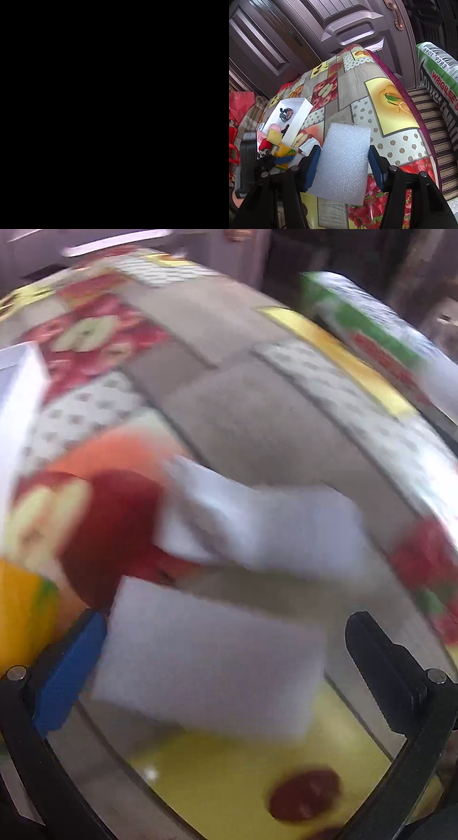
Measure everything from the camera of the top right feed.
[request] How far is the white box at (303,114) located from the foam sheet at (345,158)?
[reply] 25.7 cm.
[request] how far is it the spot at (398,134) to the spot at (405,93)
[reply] 13.1 cm.
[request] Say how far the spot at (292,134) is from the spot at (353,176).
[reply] 26.1 cm.
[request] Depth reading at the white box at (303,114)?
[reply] 32.7 cm.
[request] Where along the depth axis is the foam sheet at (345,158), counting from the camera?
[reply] 11.0 cm.
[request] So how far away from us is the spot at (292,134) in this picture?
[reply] 29.7 cm.
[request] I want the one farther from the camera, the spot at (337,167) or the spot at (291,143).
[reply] The spot at (291,143).
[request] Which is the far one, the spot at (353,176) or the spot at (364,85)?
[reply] The spot at (364,85).
